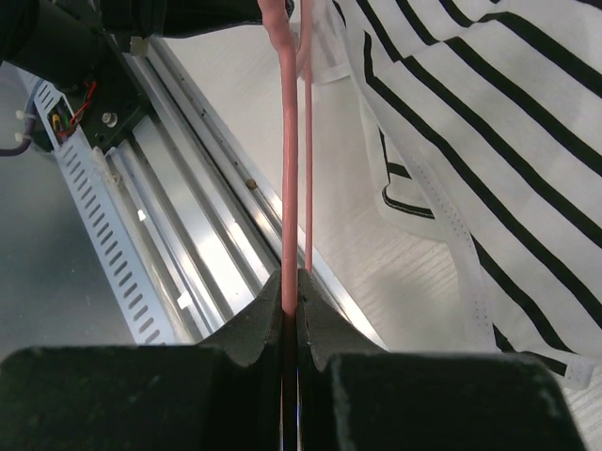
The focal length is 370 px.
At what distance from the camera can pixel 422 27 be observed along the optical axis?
22.0cm

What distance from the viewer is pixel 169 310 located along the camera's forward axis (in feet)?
0.91

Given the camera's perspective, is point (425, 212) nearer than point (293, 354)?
No

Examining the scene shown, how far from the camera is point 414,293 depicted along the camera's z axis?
0.679 ft

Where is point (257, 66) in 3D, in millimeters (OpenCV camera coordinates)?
(-33, -123, 276)

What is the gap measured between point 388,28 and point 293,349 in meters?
0.22

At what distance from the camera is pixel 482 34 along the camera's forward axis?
0.20 metres

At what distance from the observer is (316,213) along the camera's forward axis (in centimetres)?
23.9

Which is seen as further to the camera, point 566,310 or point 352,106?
point 352,106

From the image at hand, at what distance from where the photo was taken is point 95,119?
33.3 centimetres

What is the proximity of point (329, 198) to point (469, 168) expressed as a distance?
0.274 ft

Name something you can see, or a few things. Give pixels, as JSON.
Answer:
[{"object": "hanger wire", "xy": [292, 141]}]

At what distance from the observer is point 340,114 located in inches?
9.49

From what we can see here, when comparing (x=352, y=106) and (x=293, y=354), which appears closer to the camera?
(x=293, y=354)

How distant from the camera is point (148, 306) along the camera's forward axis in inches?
11.28

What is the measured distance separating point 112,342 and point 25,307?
0.12m

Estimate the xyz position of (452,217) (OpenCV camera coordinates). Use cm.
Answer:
(8.1, -0.6, 19.7)

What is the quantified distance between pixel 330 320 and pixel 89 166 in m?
0.33
